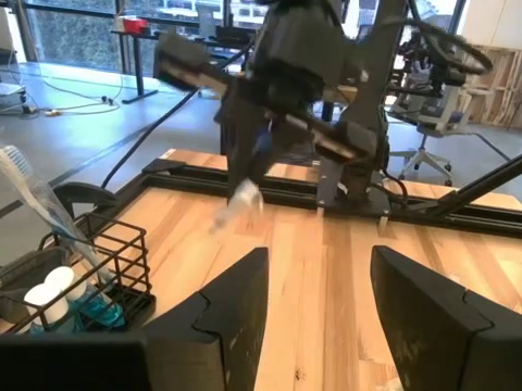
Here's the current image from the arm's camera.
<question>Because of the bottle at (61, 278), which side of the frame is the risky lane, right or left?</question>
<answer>Left.</answer>
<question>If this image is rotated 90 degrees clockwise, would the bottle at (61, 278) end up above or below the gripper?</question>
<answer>Above.</answer>
